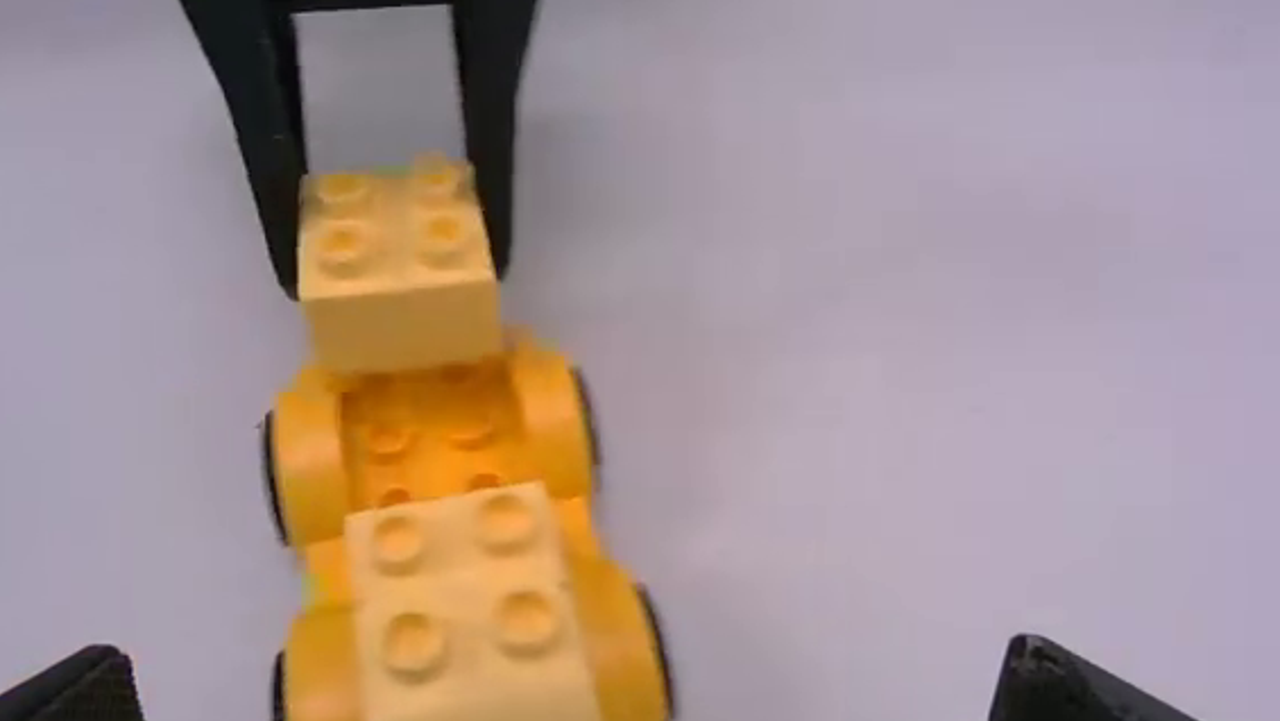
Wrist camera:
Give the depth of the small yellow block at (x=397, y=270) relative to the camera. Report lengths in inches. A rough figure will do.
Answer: about 6 inches
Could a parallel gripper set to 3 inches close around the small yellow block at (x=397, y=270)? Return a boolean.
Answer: true
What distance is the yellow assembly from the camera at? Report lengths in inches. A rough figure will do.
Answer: about 5 inches
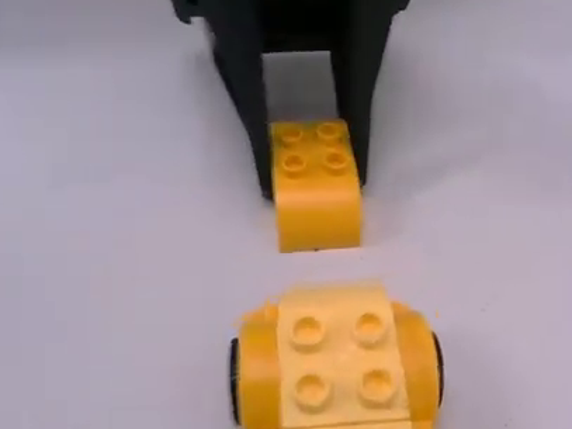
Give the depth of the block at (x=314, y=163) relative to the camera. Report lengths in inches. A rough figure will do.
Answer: about 8 inches
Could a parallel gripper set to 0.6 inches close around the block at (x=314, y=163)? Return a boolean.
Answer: false
